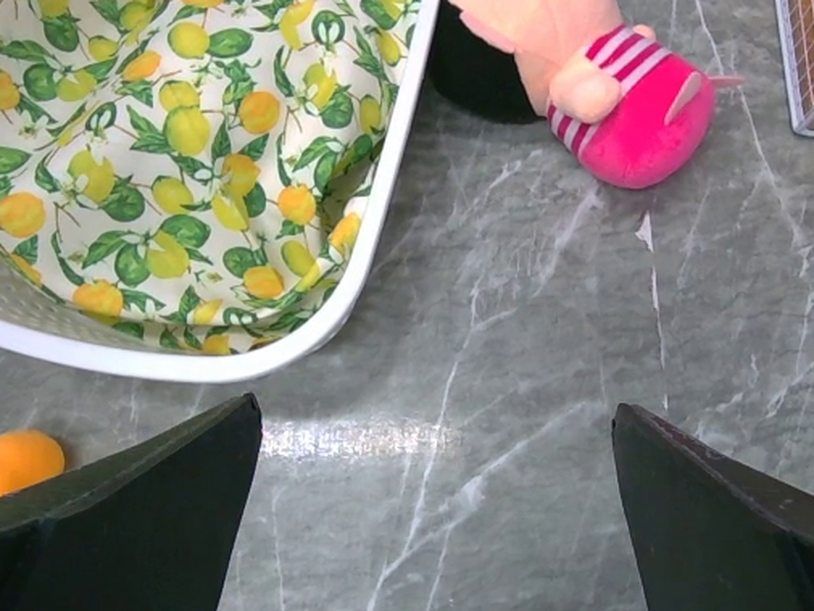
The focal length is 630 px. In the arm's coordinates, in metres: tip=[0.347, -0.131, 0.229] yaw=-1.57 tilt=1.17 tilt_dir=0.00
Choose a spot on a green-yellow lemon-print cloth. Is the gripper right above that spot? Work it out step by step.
Green-yellow lemon-print cloth: at (158, 112)
Going straight down, the gripper lands at: (449, 480)
Error right in the picture ≈ -0.147 m
Error up in the picture ≈ 0.169 m
Picture right, in the arm's axes = (cos(yaw), sin(yaw)) = (cos(-1.57), sin(-1.57)) = (0.001, -1.000)
Picture up, in the arm's axes = (-sin(yaw), cos(yaw)) = (1.000, 0.001)
Move = error right × picture right + error up × picture up = -0.147 × (0.001, -1.000) + 0.169 × (1.000, 0.001) = (0.169, 0.147) m
Goal = tip + move = (0.347, -0.131) + (0.169, 0.147) = (0.516, 0.016) m
Length of the move = √(0.169² + 0.147²) = 0.224 m
Lined up (within 0.02 m)? 0.224 ≥ 0.02, so no
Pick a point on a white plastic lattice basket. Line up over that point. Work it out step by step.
White plastic lattice basket: at (191, 361)
Going straight down, the gripper lands at: (449, 480)
Error right in the picture ≈ -0.118 m
Error up in the picture ≈ 0.045 m
Picture right, in the arm's axes = (cos(yaw), sin(yaw)) = (cos(-1.57), sin(-1.57)) = (0.001, -1.000)
Picture up, in the arm's axes = (-sin(yaw), cos(yaw)) = (1.000, 0.001)
Move = error right × picture right + error up × picture up = -0.118 × (0.001, -1.000) + 0.045 × (1.000, 0.001) = (0.045, 0.118) m
Goal = tip + move = (0.347, -0.131) + (0.045, 0.118) = (0.392, -0.013) m
Length of the move = √(0.045² + 0.118²) = 0.126 m
Lined up already (within 0.02 m)? 0.126 ≥ 0.02, so no
